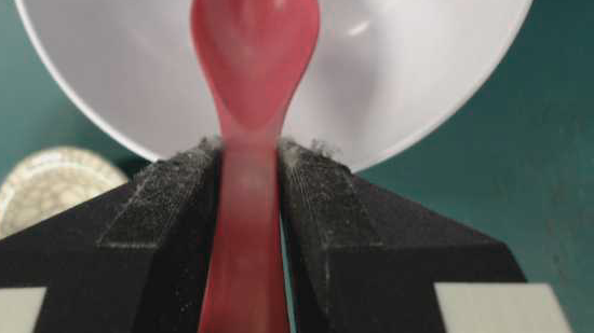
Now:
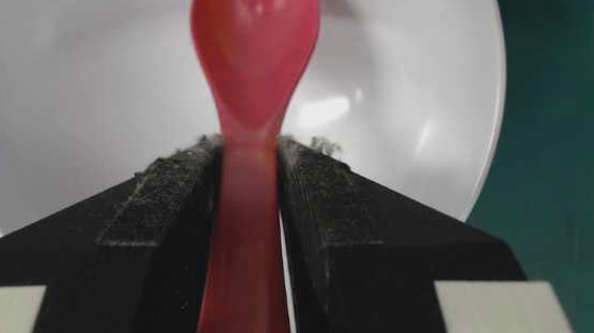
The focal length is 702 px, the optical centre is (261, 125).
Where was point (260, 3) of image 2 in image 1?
moved
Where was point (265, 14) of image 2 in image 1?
moved
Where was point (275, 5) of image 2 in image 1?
moved
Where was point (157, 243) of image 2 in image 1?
on the gripper
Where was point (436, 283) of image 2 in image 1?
on the gripper
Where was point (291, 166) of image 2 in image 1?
on the gripper
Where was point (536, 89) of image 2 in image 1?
out of view
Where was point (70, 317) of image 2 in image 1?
on the gripper
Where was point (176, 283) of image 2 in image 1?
on the gripper
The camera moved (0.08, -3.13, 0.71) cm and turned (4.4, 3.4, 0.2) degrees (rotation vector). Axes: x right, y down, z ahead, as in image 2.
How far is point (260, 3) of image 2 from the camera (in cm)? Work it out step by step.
Match in image 1: it moved, so can't triangulate
Estimated depth ≈ 18.4 cm
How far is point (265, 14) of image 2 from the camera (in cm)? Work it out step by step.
Match in image 1: it moved, so can't triangulate
Estimated depth ≈ 18.2 cm
